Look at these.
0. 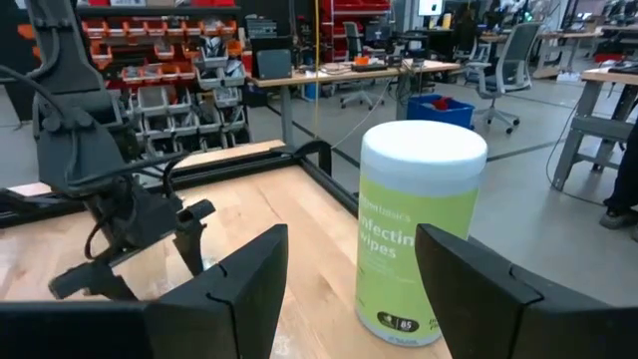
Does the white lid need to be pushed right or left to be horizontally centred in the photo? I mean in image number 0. left
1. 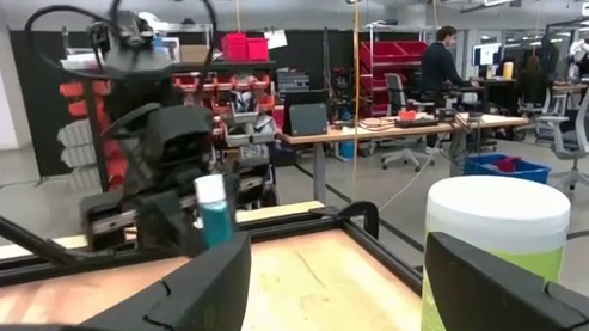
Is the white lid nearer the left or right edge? right
